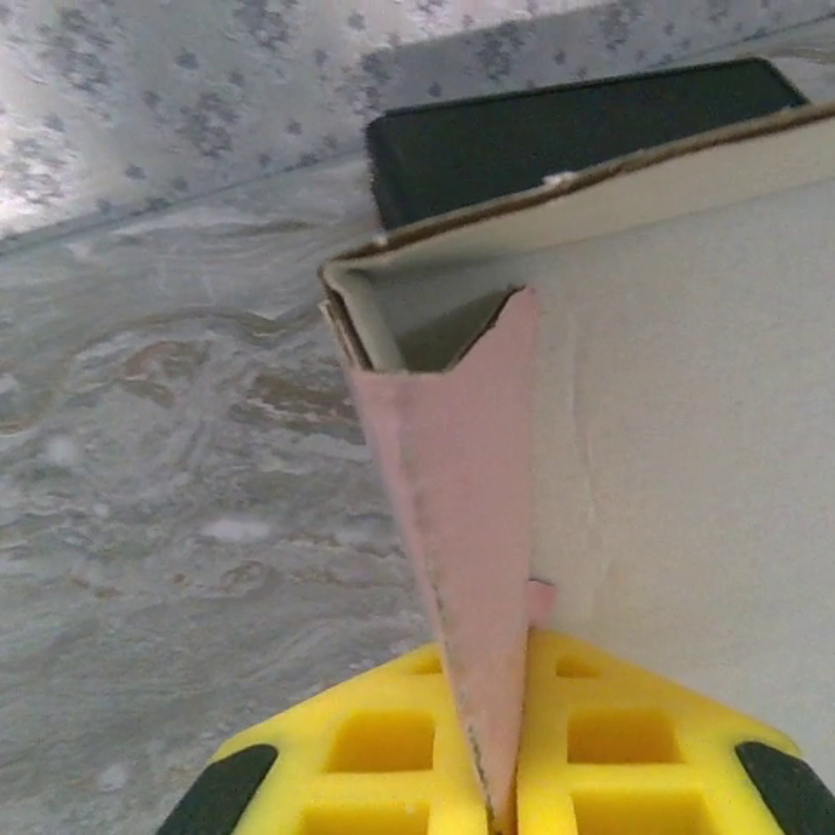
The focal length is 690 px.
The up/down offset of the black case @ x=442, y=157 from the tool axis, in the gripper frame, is 3.7 centimetres up.
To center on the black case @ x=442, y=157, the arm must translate left.
